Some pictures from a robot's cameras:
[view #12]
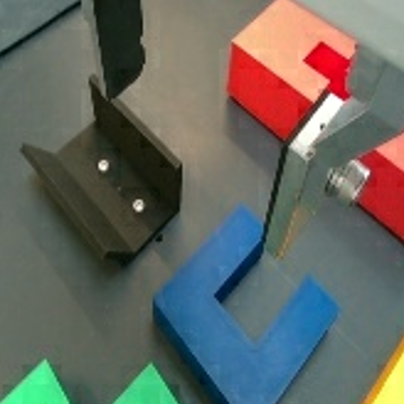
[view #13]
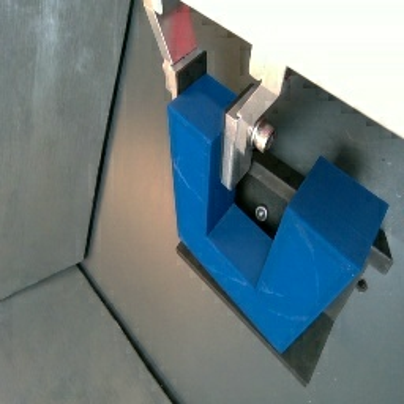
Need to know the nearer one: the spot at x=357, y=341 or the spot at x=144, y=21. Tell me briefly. The spot at x=357, y=341, I think.
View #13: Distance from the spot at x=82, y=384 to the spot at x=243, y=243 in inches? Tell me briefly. It's about 10.2 inches.
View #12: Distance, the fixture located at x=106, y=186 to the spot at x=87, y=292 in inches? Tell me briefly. 3.2 inches
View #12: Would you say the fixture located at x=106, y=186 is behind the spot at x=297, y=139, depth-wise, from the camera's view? yes
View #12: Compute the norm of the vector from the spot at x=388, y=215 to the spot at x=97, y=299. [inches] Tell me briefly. roughly 10.2 inches
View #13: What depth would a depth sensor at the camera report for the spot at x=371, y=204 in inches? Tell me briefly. Its depth is about 3.9 inches.
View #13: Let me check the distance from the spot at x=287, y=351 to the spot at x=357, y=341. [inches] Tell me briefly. ~2.1 inches
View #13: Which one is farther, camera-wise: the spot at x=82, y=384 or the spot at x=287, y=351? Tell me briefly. The spot at x=82, y=384 is more distant.
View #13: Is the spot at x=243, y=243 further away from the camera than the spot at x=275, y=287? yes
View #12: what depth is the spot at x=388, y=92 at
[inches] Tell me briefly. I'd estimate 3.6 inches.
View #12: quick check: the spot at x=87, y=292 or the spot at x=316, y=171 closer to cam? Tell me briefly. Going with the spot at x=316, y=171.
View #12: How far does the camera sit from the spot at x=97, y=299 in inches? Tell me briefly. I'd estimate 12.2 inches.
